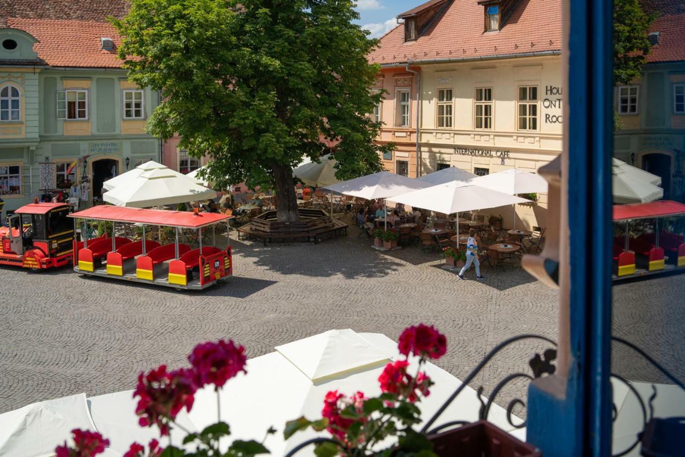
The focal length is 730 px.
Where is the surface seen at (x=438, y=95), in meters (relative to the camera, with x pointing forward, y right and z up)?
(30.42, 3.96, 5.53)

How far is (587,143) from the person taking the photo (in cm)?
253

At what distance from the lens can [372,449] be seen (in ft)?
9.42

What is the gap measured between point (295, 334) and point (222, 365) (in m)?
12.3

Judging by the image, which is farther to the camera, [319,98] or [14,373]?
[319,98]

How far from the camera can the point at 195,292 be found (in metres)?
18.5

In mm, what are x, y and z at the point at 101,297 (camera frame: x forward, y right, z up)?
(18156, -5972, -1710)

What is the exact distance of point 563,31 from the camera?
8.73 feet

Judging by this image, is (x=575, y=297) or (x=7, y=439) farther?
(x=7, y=439)

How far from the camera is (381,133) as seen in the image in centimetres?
3422

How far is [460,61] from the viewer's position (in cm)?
2873

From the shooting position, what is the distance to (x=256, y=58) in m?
22.5

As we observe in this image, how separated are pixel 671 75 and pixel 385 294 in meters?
15.5

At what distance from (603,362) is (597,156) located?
0.72 m

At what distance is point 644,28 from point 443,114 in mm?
27944

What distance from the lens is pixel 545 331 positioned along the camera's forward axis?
48.3 ft

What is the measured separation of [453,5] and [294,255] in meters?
15.2

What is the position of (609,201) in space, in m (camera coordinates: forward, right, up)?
(2.53, 0.92, 0.09)

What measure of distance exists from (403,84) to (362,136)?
28.7 feet

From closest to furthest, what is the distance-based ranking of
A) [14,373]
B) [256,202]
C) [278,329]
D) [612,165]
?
[612,165] → [14,373] → [278,329] → [256,202]

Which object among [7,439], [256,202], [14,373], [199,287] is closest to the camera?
[7,439]

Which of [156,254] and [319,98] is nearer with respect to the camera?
[156,254]

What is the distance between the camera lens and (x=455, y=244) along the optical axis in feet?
72.6
